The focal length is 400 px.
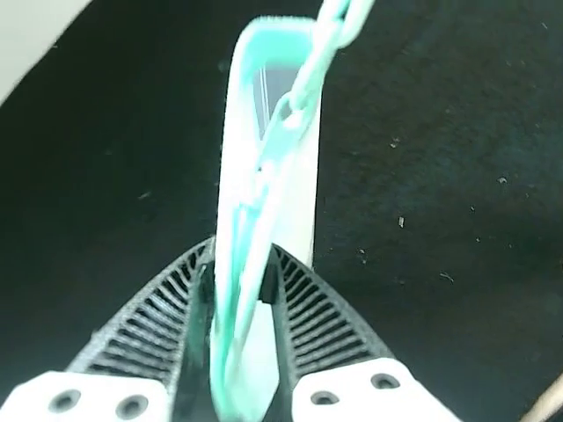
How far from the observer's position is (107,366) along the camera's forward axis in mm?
85

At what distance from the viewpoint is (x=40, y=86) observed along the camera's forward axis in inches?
14.31

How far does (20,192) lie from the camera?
378 millimetres

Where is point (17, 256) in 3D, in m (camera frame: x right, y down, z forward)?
(-0.262, 0.045, 0.395)

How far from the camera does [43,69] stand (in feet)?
1.183

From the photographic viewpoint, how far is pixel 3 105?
0.344m

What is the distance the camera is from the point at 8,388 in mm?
430

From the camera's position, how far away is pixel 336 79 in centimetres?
37.0

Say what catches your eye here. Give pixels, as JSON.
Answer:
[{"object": "pouch", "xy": [268, 168]}]

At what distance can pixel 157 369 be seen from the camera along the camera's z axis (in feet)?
0.281

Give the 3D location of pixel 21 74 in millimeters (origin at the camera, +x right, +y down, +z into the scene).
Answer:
(-231, -122, 354)
